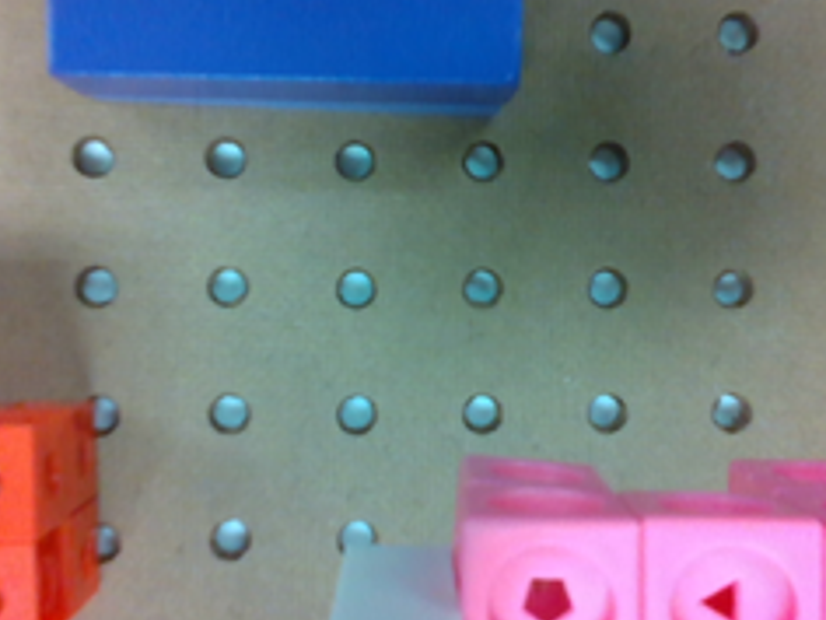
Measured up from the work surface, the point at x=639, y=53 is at 0 inches.
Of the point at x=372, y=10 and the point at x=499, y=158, the point at x=372, y=10 is higher.
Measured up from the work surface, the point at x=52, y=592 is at 1 inch.
